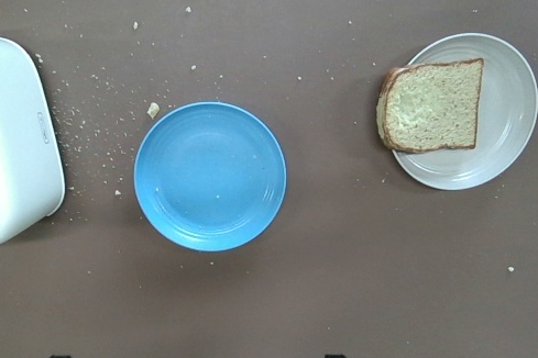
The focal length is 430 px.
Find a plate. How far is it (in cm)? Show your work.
Position in the image: (209, 160)
Opposite edges: (134, 176), (285, 176)
Size in pixels = 285 - 134 = 151 px
Physical size ≈ 19.7 cm
Depth = focal length * physical size / size in pixels = 430 * 19.7 / 151 = 56.1 cm
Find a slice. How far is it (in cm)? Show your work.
Position in the image: (427, 104)
Opposite edges: (428, 64), (434, 149)
Size in pixels = sqrt((434 - 428)^2 + (149 - 64)^2) = 85 px
Physical size ≈ 10.6 cm
Depth = focal length * physical size / size in pixels = 430 * 10.6 / 85 = 53.6 cm
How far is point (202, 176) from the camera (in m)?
0.575
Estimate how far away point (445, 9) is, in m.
0.535
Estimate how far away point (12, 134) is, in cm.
44.0
